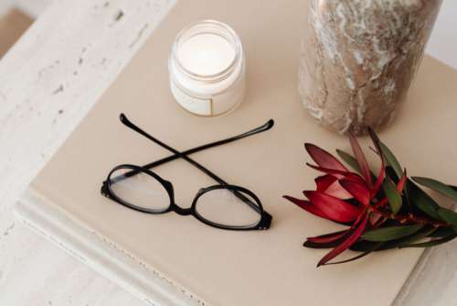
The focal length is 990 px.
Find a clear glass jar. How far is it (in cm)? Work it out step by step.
Pixel: (207, 69)
Edge pixels: (205, 20), (209, 115)
Apparent span = sqrt((209 - 205)**2 + (115 - 20)**2) = 95 px
Real span ~ 7.9 cm
Depth = focal length * real span / apparent span = 990 * 7.9 / 95 = 82.3 cm
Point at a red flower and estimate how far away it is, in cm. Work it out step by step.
Pixel: (345, 197)
Edge pixels: (327, 263), (355, 137)
Apparent span = sqrt((355 - 327)**2 + (263 - 137)**2) = 129 px
Real span ~ 9.7 cm
Depth = focal length * real span / apparent span = 990 * 9.7 / 129 = 74.4 cm
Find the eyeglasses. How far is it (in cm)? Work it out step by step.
Pixel: (206, 200)
Edge pixels: (109, 174), (270, 214)
Apparent span = sqrt((270 - 109)**2 + (214 - 174)**2) = 166 px
Real span ~ 13.5 cm
Depth = focal length * real span / apparent span = 990 * 13.5 / 166 = 80.5 cm
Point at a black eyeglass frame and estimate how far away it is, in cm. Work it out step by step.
Pixel: (203, 191)
Edge pixels: (113, 169), (260, 200)
Apparent span = sqrt((260 - 113)**2 + (200 - 169)**2) = 150 px
Real span ~ 12.0 cm
Depth = focal length * real span / apparent span = 990 * 12.0 / 150 = 79.2 cm
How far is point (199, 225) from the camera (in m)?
0.801
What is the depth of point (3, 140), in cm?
93.0
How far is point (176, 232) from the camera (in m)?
0.798
